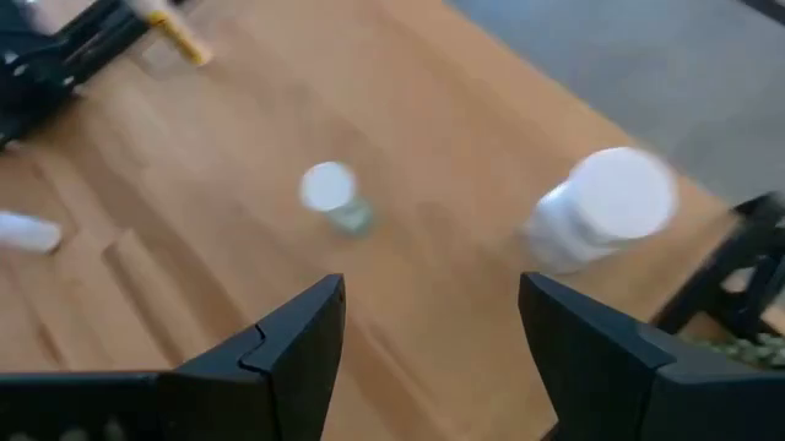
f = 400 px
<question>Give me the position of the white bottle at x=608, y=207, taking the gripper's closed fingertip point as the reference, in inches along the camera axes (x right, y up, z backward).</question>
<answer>(2.8, 0.9, -1.9)</answer>
